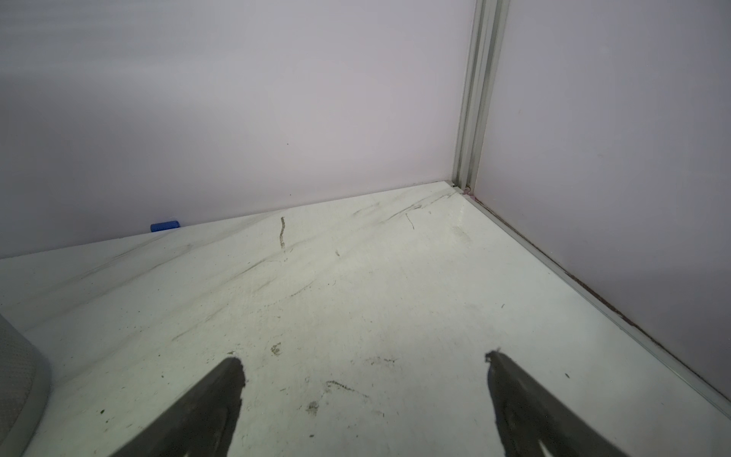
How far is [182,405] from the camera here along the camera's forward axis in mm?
71

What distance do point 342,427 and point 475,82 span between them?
43.7 cm

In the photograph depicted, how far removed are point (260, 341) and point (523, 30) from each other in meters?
0.454

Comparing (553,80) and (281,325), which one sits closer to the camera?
(281,325)

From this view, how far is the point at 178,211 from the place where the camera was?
1.297 ft

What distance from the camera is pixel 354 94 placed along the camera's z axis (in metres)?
0.379

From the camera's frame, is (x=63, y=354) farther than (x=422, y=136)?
No

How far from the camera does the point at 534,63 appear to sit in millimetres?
323

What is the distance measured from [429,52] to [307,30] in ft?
0.580

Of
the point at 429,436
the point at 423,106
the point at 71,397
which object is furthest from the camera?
the point at 423,106

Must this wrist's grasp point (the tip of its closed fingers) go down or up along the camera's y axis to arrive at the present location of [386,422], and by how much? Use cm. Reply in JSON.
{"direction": "down", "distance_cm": 7.4}

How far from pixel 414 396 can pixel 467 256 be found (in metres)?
0.161

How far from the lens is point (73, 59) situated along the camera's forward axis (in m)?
0.285

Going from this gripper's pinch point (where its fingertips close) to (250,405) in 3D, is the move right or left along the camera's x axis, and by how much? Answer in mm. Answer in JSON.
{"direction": "left", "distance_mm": 77}

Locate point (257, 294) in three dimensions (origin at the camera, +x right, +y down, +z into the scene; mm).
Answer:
(-105, 71, 262)

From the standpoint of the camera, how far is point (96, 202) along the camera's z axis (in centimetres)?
36.0

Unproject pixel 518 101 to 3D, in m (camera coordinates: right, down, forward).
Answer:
(0.219, -0.155, 0.356)

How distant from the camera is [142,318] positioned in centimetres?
24.6

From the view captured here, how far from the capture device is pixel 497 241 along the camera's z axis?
0.313 metres

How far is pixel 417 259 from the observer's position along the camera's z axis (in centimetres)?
29.5

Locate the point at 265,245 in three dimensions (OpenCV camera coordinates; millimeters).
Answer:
(-122, 29, 328)

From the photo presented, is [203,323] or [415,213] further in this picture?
[415,213]

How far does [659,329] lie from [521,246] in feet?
0.438

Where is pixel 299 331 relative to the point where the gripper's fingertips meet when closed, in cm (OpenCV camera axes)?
(-5.4, 4.1, 13.1)

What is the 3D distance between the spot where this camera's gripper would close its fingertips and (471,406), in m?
0.130

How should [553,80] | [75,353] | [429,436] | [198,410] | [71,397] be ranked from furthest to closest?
[553,80]
[75,353]
[71,397]
[429,436]
[198,410]

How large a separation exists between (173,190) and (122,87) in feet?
0.427
